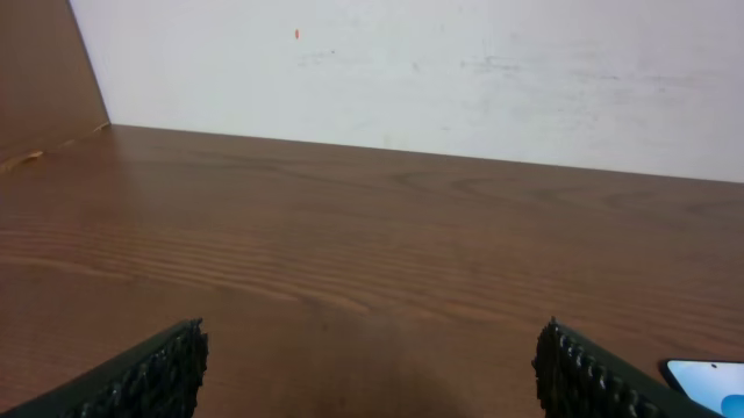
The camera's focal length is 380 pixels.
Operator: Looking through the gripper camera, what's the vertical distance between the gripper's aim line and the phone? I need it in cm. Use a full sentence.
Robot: To bring the jaws onto the phone vertically in the wrist view, the gripper should travel 15.6 centimeters down.
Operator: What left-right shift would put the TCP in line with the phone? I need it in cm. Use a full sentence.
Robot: Relative to the jaws, the side-to-side position of the phone is 23.9 centimeters right.
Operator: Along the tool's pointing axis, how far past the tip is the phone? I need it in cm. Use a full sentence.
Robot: For the fingertips to be even with the phone, the arm must advance 11.6 centimeters.
